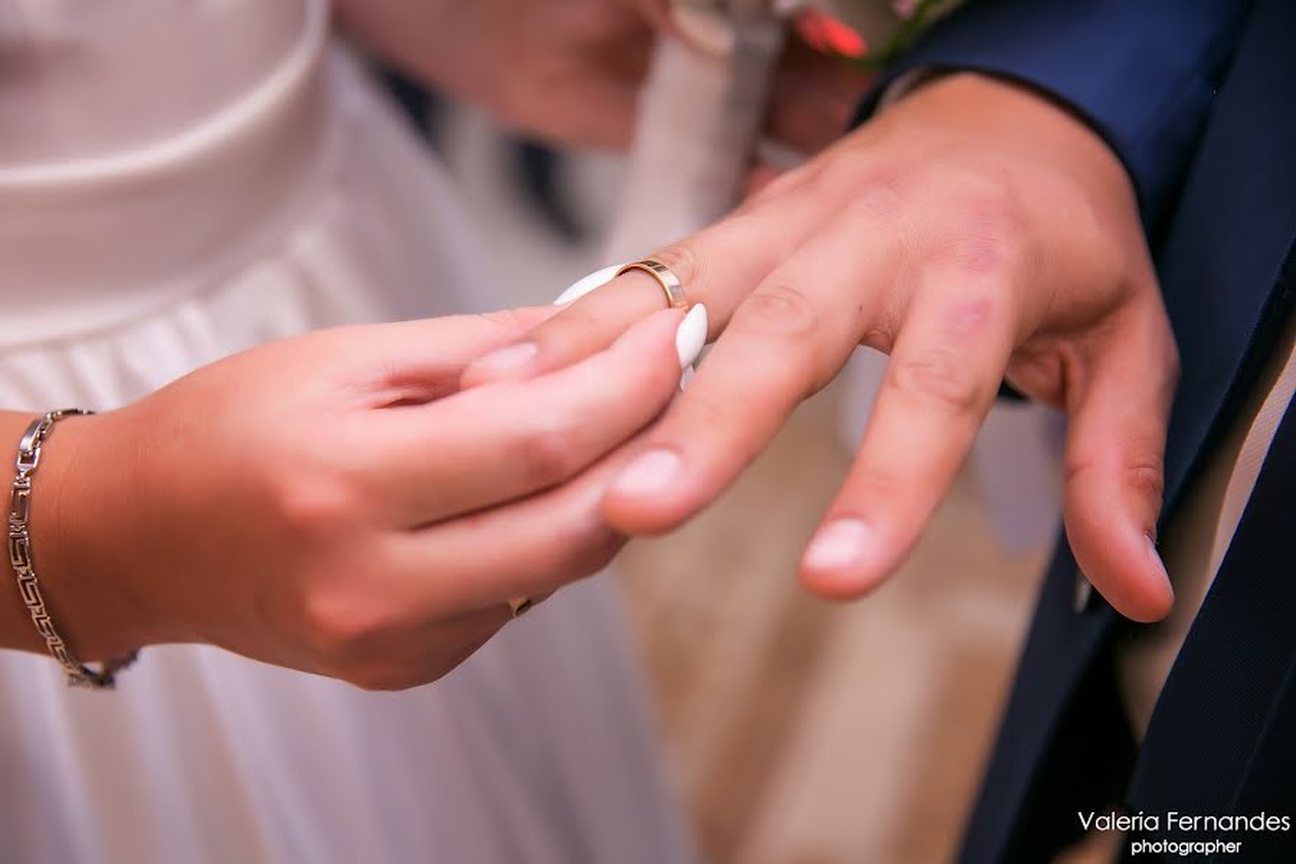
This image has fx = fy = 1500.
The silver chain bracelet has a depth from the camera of 33.6 cm.
